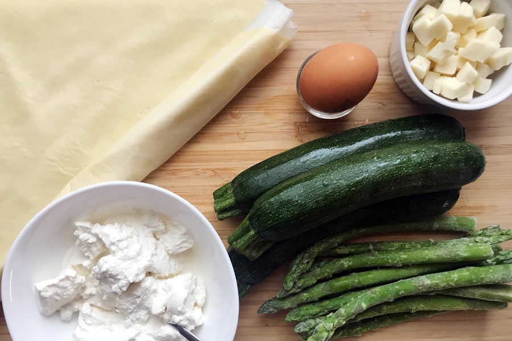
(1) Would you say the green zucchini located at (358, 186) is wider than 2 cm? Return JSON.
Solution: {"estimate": true}
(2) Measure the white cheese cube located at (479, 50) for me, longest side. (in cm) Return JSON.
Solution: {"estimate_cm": 2.8}
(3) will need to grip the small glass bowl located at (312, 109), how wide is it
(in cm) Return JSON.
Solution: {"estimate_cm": 4.6}
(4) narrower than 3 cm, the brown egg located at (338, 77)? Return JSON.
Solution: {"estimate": false}
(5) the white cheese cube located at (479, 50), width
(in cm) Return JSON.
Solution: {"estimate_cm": 1.6}
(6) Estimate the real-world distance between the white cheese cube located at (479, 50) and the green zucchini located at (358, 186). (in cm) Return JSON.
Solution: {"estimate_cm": 12.9}
